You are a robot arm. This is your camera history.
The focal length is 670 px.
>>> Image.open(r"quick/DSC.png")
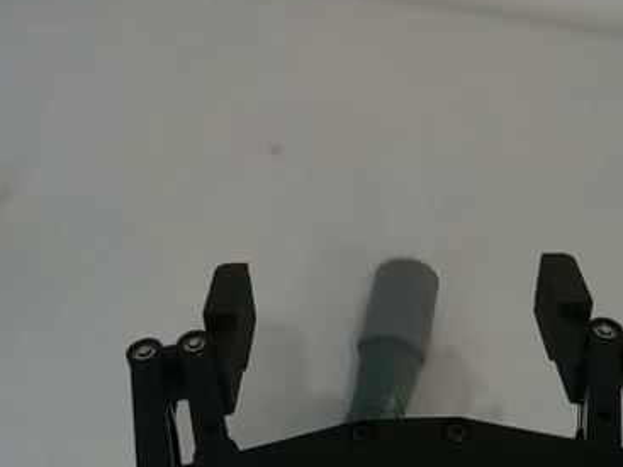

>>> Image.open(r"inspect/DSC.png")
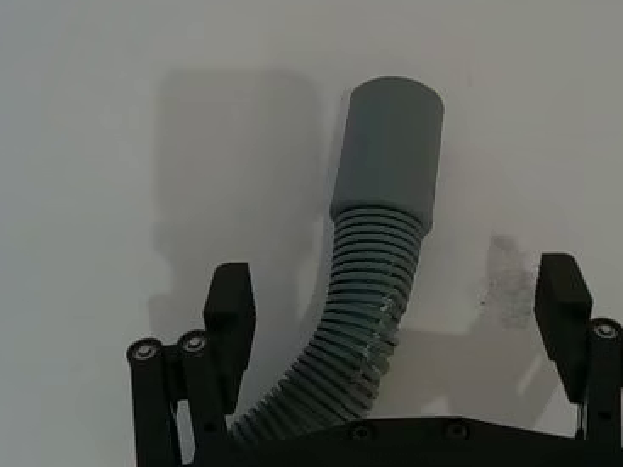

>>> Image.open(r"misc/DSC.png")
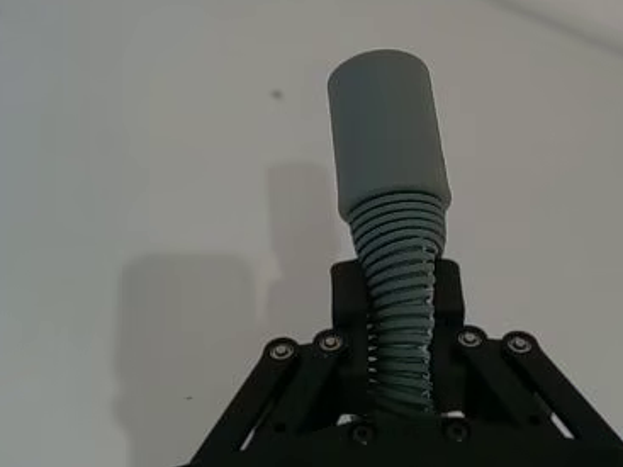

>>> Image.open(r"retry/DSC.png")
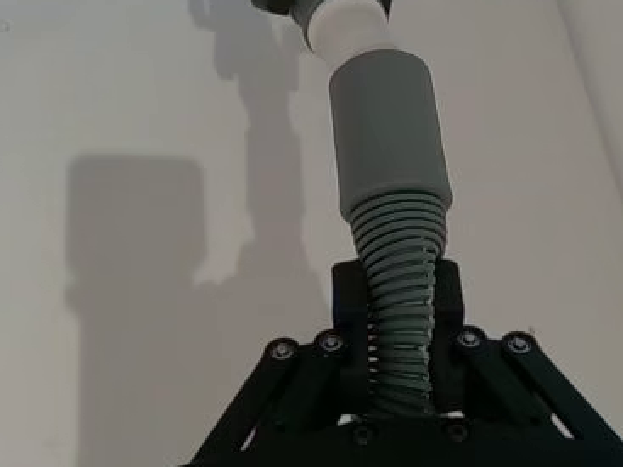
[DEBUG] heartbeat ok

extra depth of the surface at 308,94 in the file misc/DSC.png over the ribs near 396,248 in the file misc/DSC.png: 13.3 centimetres
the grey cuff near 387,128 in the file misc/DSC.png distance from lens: 16.9 centimetres
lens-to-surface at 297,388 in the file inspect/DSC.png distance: 16.0 centimetres
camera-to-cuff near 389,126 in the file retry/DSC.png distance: 17.3 centimetres
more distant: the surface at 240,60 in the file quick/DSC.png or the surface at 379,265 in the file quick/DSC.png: the surface at 240,60 in the file quick/DSC.png
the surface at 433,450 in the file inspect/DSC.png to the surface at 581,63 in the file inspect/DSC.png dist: 13.9 centimetres
